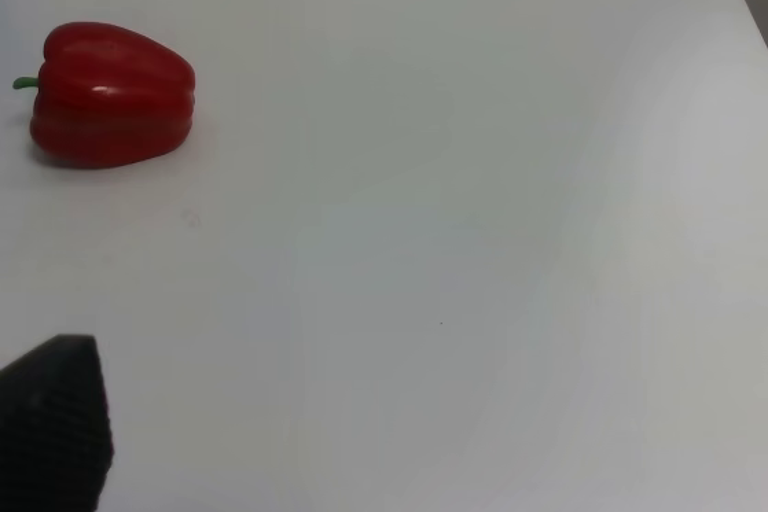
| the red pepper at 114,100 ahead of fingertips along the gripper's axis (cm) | 34 |
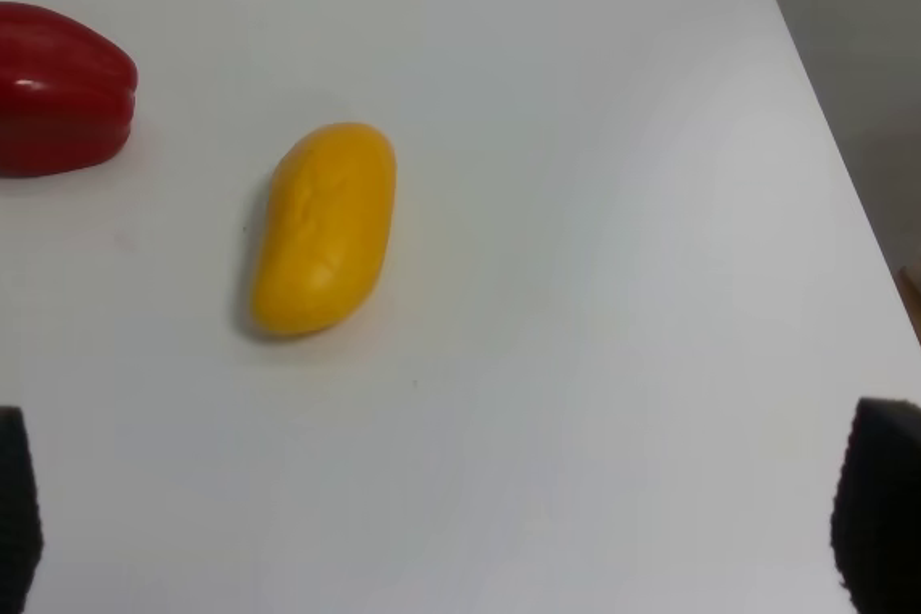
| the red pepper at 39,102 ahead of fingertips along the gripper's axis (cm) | 34 |
